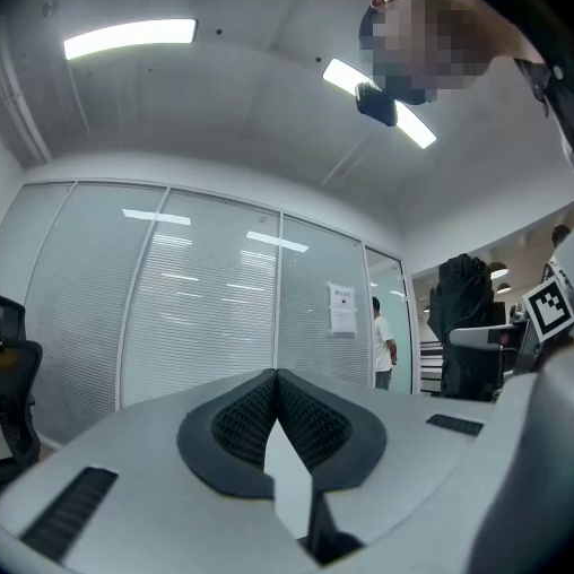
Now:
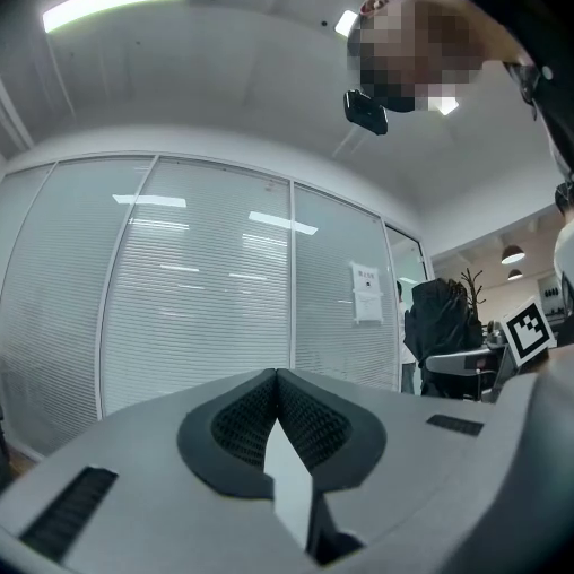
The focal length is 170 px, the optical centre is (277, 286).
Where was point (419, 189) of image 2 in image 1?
[404, 211]
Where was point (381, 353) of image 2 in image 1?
[354, 361]
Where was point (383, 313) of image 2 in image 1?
[357, 326]
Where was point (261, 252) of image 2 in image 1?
[253, 275]
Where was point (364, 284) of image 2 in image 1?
[340, 301]
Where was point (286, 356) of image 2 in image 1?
[270, 362]
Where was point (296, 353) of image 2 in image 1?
[278, 359]
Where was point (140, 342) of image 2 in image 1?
[155, 343]
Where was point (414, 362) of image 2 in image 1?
[389, 370]
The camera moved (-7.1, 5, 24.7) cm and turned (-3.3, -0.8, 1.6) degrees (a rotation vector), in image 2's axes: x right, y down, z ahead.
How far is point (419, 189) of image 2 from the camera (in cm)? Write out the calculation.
Same point in image 1: (404, 211)
Lens distortion: too large to triangulate
Depth by eye: about 187.0 cm
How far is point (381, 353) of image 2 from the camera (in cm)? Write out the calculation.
Same point in image 1: (354, 361)
Lens distortion: too large to triangulate
Depth by eye: about 112.3 cm
